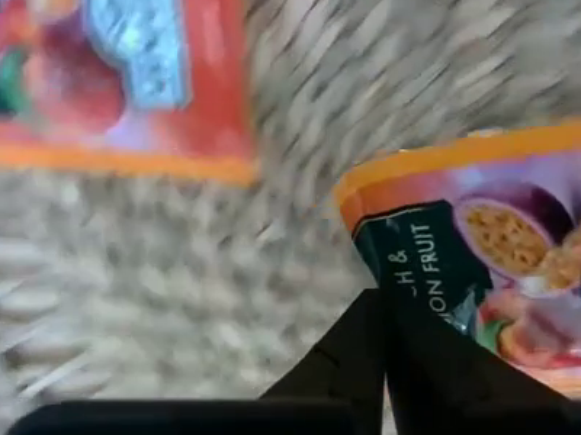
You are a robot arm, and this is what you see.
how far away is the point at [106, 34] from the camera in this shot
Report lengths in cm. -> Around 9.5 cm
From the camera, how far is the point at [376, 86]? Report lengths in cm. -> Around 8.9 cm
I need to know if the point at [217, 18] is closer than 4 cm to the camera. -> Nope
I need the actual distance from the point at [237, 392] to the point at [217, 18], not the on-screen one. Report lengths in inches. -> Around 3.9 in
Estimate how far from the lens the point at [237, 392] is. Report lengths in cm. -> Around 13.6 cm
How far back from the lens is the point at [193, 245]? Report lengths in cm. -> Around 11.6 cm
